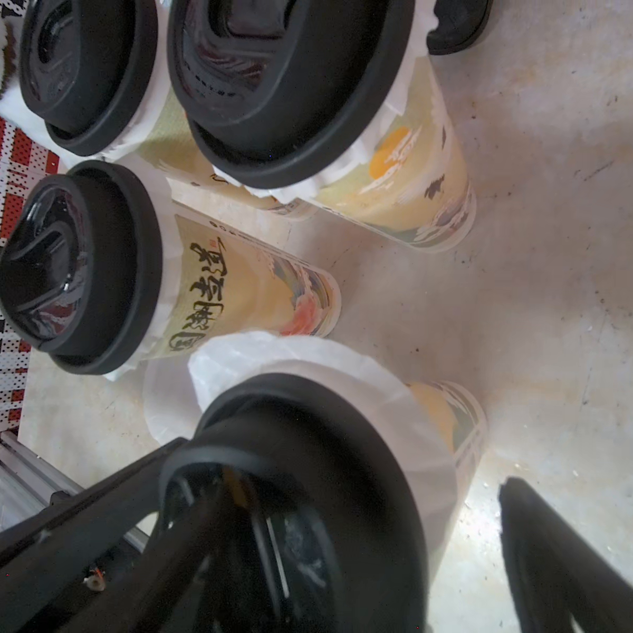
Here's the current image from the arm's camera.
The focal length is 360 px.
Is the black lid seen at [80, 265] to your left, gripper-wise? yes
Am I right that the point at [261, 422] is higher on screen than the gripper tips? yes
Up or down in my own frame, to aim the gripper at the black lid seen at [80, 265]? up
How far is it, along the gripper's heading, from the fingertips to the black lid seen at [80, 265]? 6.5 cm
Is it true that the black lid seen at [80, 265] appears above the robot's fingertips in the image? yes
